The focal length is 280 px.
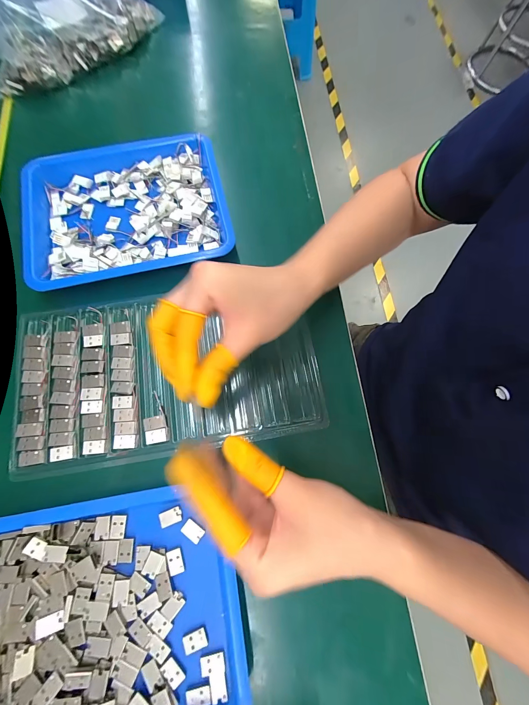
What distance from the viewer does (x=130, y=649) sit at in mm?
219

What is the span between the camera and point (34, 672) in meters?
0.21

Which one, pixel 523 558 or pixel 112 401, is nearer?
pixel 523 558

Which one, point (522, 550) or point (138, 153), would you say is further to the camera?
point (138, 153)

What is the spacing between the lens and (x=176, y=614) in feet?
0.74

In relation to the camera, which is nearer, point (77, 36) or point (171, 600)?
point (171, 600)

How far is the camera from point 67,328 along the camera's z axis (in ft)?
0.95

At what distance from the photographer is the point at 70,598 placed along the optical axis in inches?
8.72

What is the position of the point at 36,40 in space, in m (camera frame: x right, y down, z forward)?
(-0.297, -0.407, 0.369)

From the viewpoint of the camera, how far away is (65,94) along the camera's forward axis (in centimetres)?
39.7

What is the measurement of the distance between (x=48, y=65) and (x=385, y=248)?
1.632 ft

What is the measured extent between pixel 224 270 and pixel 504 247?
210 millimetres

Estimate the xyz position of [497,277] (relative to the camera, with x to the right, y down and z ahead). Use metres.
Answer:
(0.181, -0.058, 0.218)

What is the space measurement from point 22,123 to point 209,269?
0.47 meters

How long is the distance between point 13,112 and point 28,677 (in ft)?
2.06

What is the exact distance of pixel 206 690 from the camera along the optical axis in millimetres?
214

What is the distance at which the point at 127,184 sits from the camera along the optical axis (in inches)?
13.28

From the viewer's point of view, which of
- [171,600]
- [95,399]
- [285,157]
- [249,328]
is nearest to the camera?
[249,328]

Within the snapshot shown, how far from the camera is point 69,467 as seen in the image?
25.8cm

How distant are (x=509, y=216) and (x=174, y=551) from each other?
37.0 centimetres

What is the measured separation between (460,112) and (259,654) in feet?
7.67

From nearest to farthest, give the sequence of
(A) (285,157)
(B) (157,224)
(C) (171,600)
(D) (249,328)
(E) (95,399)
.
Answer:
(D) (249,328) < (C) (171,600) < (E) (95,399) < (B) (157,224) < (A) (285,157)

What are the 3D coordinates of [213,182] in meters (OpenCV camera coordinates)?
(-0.061, -0.204, 0.337)
